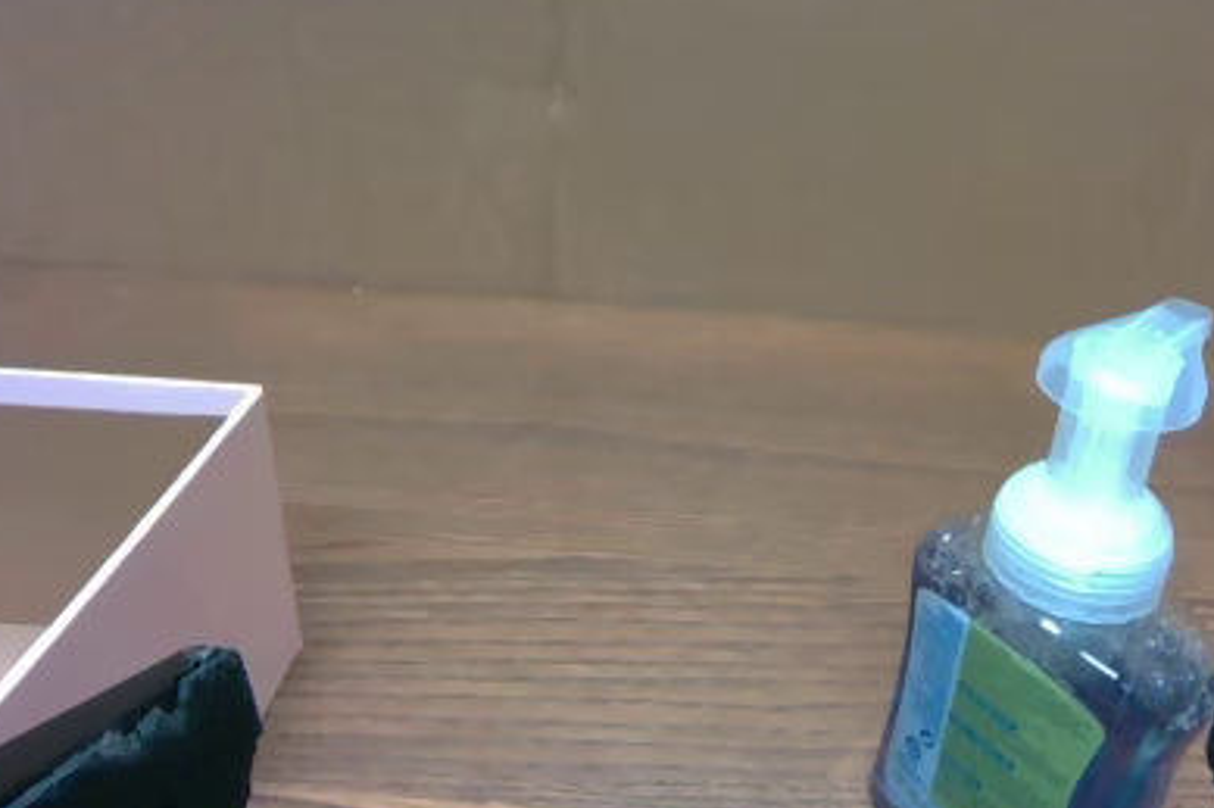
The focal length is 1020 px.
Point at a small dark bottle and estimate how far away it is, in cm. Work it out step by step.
Location: (1056, 697)
Edges: (915, 571), (1197, 625)
Span in pixels = sqrt((1197 - 915)^2 + (625 - 571)^2) = 287 px
Physical span: about 6.7 cm
Distance = focal length * physical span / span in pixels = 1020 * 6.7 / 287 = 23.8 cm
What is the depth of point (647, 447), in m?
0.487
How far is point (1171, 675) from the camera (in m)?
0.227
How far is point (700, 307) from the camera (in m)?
0.631
